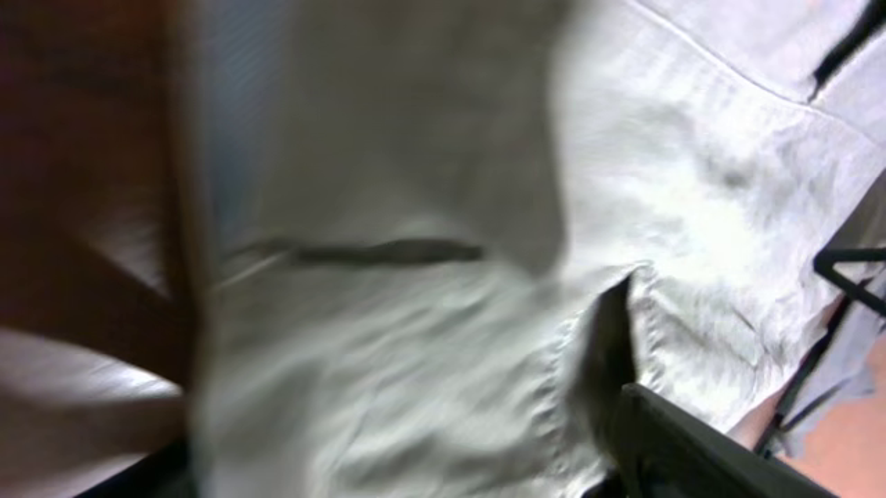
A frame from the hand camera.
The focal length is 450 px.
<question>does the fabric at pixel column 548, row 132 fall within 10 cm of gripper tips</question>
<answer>Yes</answer>
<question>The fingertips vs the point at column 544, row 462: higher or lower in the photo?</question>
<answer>Higher</answer>
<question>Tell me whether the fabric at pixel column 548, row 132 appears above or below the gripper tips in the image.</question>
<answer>Above</answer>
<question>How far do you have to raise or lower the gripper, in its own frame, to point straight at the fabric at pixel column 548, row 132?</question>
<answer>4.9 cm up</answer>
